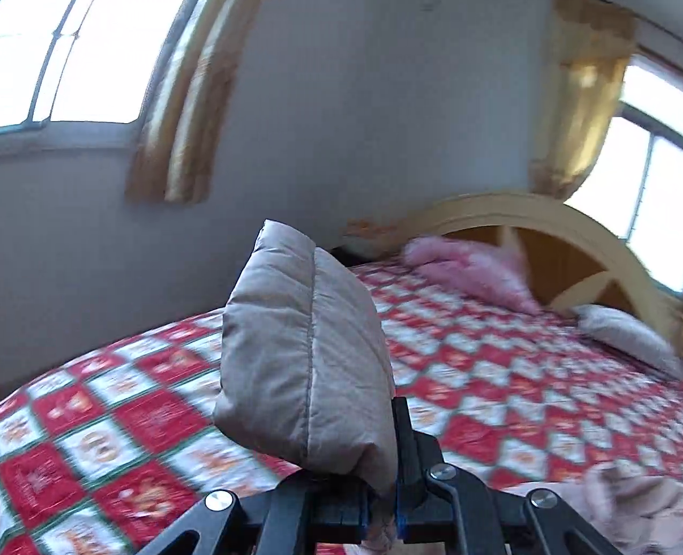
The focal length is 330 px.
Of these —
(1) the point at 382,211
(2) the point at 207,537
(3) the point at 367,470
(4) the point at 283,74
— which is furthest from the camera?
(1) the point at 382,211

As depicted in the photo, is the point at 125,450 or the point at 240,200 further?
the point at 240,200

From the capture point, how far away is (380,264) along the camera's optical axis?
1368 mm

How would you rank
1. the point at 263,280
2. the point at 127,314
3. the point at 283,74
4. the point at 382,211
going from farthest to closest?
the point at 382,211, the point at 283,74, the point at 127,314, the point at 263,280

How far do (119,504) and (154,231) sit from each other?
1.14 metres

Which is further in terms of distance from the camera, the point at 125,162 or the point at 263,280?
the point at 125,162

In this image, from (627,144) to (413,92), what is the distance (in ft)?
4.12

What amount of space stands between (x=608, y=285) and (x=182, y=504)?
1.80m

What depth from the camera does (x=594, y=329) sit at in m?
1.03

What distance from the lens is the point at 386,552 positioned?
8.0 cm

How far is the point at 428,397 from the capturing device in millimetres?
521

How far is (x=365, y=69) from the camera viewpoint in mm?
1792

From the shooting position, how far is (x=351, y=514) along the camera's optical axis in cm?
6.0

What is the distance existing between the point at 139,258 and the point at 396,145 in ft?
4.73

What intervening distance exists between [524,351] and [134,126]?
1.52 meters

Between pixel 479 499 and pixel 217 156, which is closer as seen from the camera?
pixel 479 499

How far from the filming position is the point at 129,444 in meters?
0.28

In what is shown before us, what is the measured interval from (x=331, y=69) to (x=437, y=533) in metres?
1.99

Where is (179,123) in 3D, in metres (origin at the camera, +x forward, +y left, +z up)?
(0.964, 0.570, 0.550)

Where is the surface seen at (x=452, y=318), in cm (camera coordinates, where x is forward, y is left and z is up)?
(94.0, -33.2, -11.9)

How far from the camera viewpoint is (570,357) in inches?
33.84

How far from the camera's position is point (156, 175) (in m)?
1.00

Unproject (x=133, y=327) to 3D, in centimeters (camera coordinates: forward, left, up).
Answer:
(116.5, 87.4, -17.3)
